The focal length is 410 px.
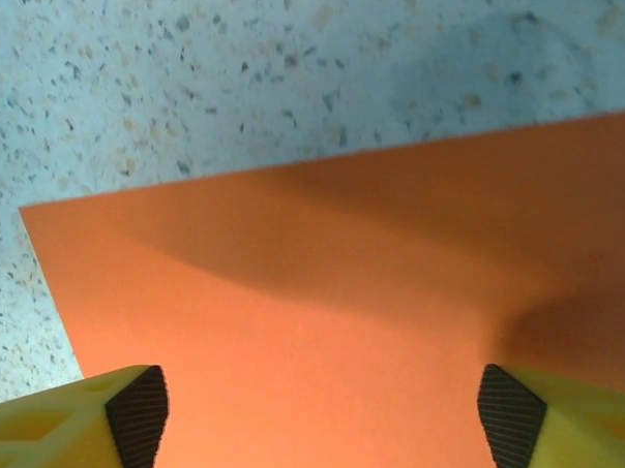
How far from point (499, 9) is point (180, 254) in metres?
0.10

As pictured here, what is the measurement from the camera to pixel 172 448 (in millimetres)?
148

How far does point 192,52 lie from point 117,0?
0.079 feet

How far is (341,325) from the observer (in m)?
0.11

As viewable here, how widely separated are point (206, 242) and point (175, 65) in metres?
0.05

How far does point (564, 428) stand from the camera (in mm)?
64

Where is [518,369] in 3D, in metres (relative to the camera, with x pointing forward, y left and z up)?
(0.083, -0.043, -0.028)

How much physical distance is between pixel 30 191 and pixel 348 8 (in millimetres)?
114

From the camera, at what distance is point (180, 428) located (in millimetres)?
143

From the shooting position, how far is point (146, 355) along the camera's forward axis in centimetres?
13.7

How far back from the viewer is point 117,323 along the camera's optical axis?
137mm

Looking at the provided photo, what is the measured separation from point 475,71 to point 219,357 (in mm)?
105

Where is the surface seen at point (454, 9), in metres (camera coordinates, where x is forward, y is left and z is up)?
(0.079, -0.028, 0.045)

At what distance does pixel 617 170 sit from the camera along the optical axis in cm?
7.9

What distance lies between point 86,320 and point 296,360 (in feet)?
0.26

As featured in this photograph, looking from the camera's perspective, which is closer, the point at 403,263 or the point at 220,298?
the point at 403,263

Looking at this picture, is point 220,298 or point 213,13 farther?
point 220,298

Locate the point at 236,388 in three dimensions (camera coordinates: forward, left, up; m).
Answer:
(0.129, 0.024, -0.049)

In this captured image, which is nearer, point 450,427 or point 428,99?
point 428,99

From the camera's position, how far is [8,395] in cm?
17.1

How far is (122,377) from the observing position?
0.08 meters
